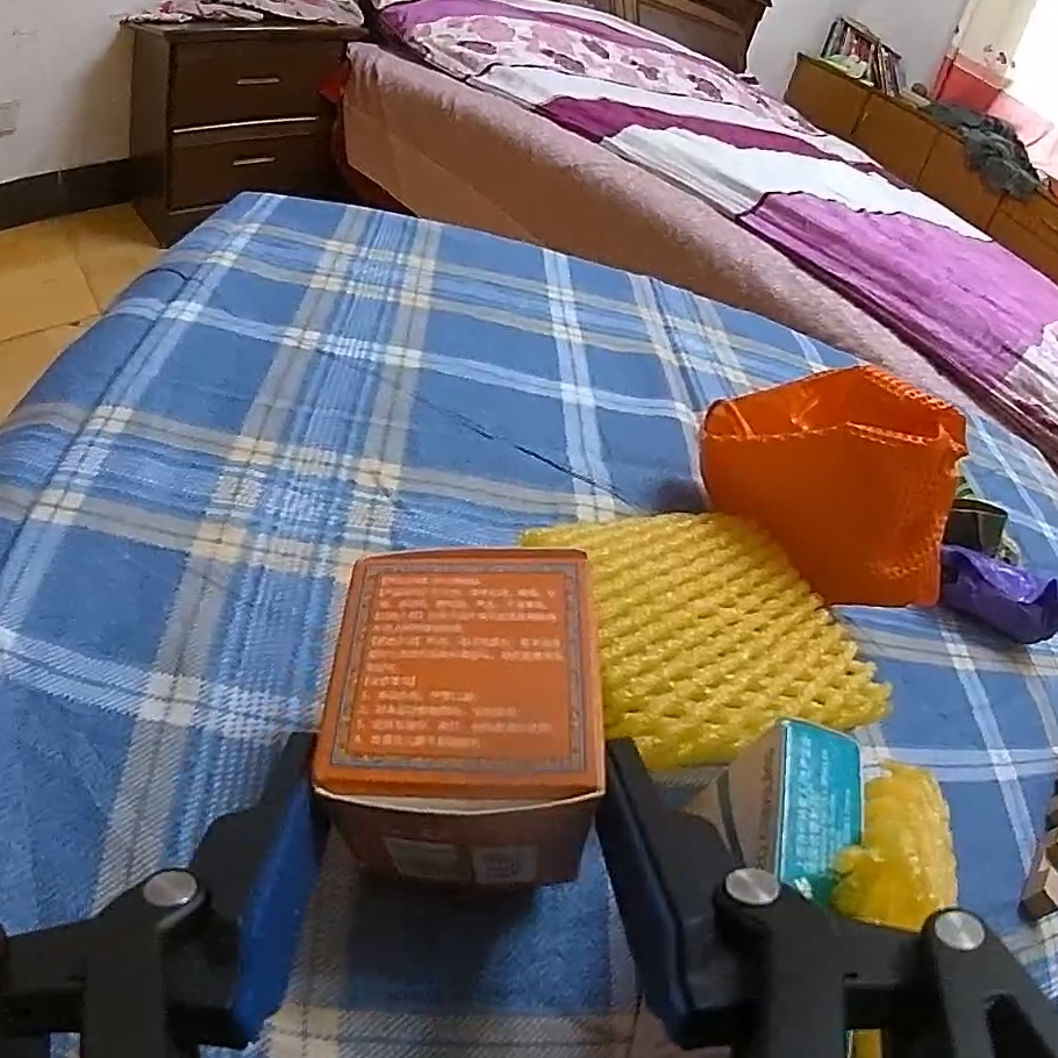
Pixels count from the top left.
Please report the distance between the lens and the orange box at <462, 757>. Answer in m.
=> 0.102 m.
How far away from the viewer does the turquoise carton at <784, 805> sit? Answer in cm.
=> 10.9 cm.
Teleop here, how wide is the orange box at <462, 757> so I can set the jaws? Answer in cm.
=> 4.3 cm.
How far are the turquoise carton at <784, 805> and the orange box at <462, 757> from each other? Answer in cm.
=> 5.6 cm.
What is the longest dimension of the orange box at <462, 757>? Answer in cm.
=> 6.0 cm.
